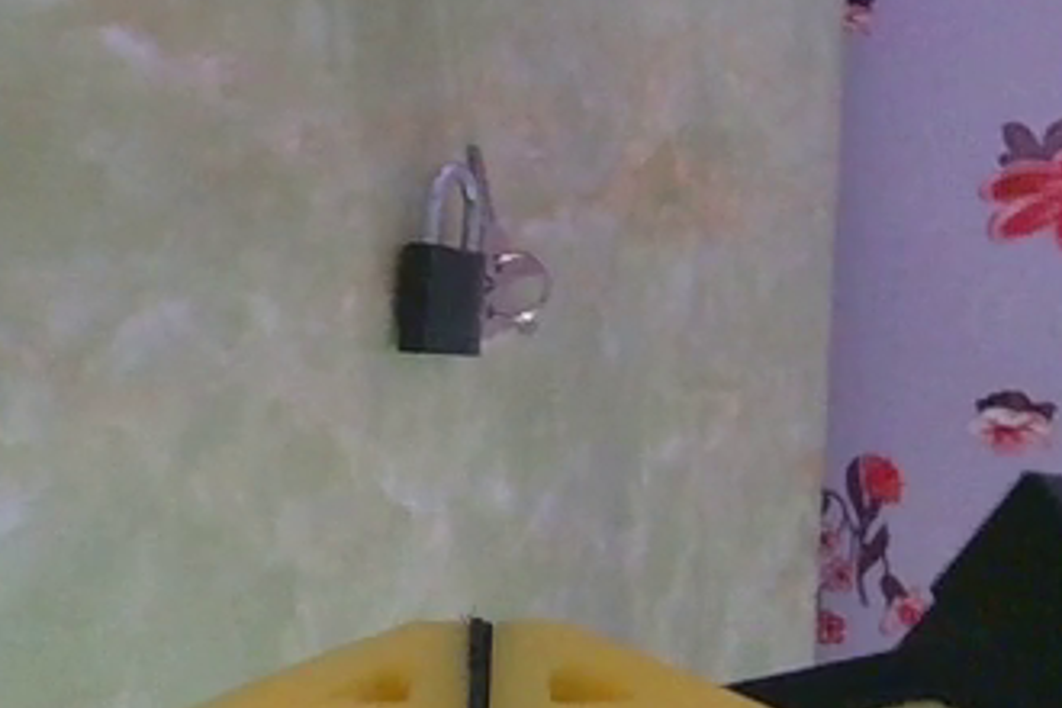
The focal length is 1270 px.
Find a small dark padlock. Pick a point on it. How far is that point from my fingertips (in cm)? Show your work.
Where the fingertips would meet: pixel (481, 607), depth ~ 9.5 cm
Small dark padlock: pixel (442, 278), depth ~ 32.4 cm
Ahead = object depth - fingertip depth = 32.4 - 9.5 = 22.9 cm
Right of the fingertips ~ -0.7 cm
Down from the fingertips ~ -1.3 cm
Straight-line distance = sqrt(ahead**2 + right**2 + down**2) = sqrt(22.9**2 + (-0.7)**2 + (-1.3)**2) = 22.9 cm
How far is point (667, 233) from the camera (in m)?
0.495
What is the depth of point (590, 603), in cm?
43.6
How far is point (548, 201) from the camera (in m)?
0.402
